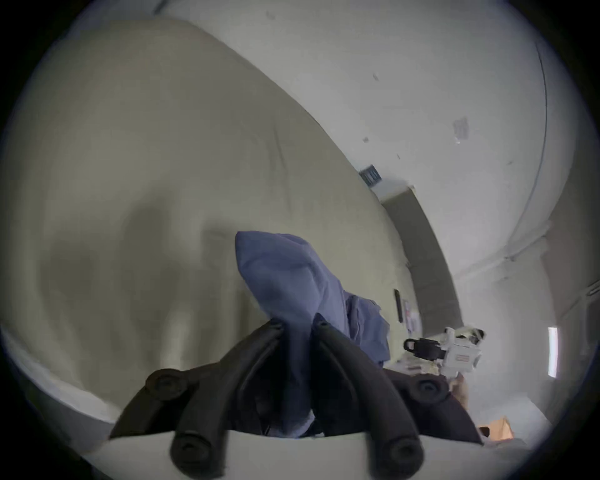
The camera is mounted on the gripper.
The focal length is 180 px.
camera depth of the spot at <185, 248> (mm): 153
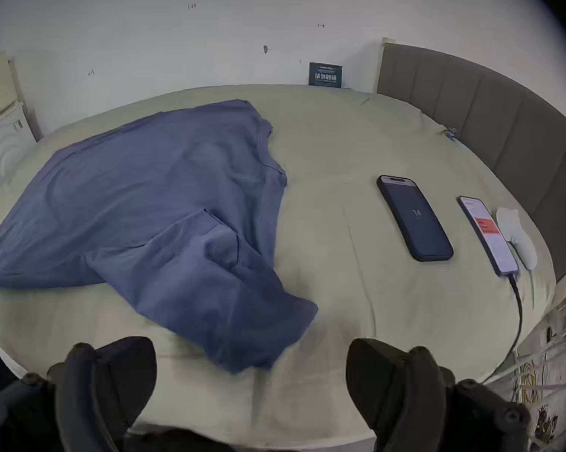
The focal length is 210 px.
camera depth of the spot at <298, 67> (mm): 898
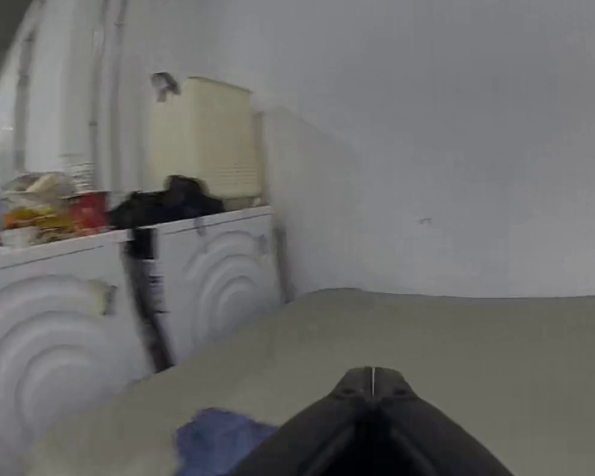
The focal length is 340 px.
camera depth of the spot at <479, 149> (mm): 1003
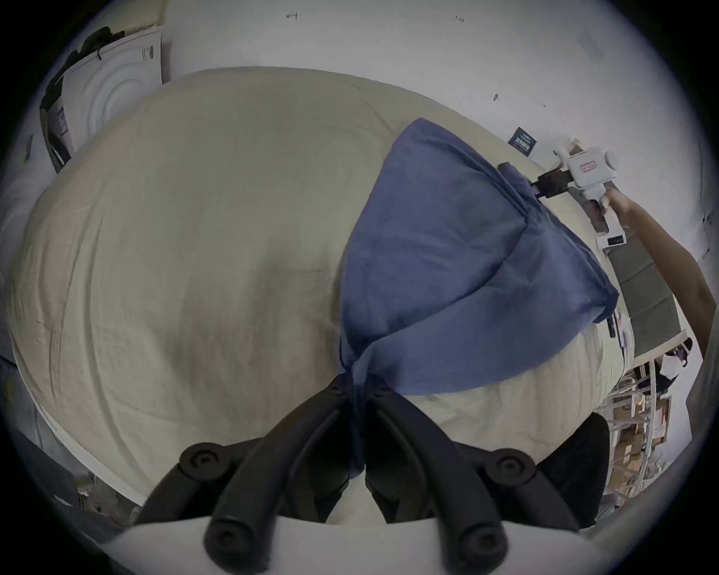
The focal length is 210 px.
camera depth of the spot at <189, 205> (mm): 131
